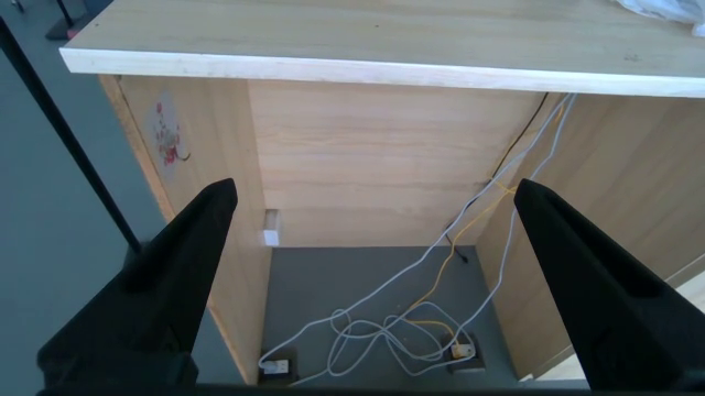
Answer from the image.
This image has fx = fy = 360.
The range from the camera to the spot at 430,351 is 1138 mm.
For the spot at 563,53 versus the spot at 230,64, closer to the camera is the spot at 230,64.
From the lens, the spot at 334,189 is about 1116 mm away.
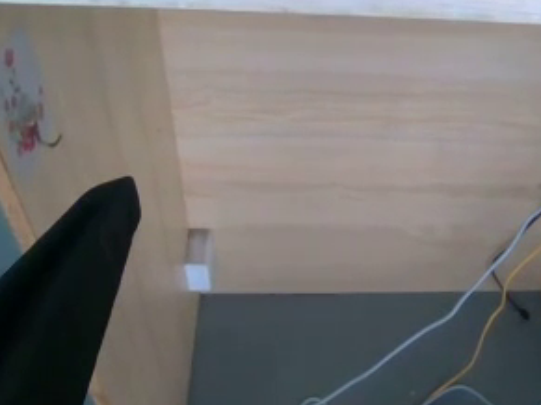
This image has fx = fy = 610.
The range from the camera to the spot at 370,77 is 934 mm.
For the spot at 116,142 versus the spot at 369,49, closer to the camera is the spot at 116,142.
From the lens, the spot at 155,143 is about 851 mm away.
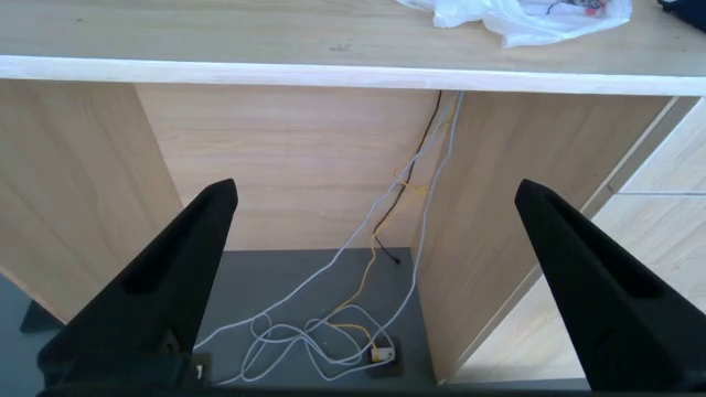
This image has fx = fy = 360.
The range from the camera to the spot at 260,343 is 1132 mm.
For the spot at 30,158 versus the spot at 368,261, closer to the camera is the spot at 30,158.
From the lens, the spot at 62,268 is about 619 mm away.
